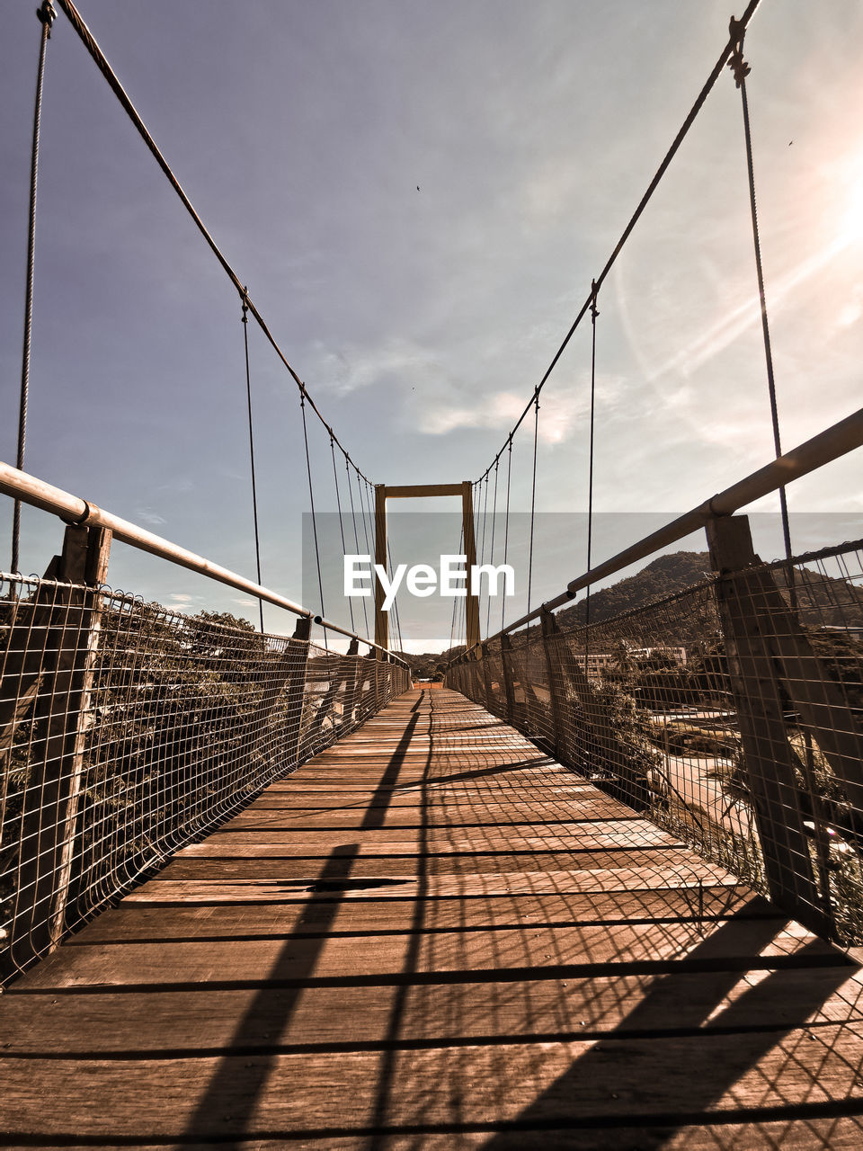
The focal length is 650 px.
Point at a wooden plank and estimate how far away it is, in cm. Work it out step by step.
Position in the image: (424, 954)
Edges: (33, 971), (822, 942)
Size in the image = √((822 − 33)² + (971 − 942)²) = 790 px
Physical size ≈ 160.4 cm
Depth = focal length × physical size ÷ size in the image = 650 × 160.4 ÷ 790 = 132.0 cm
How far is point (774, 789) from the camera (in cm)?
145.2
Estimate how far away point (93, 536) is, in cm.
146.9
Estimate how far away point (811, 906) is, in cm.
139.4
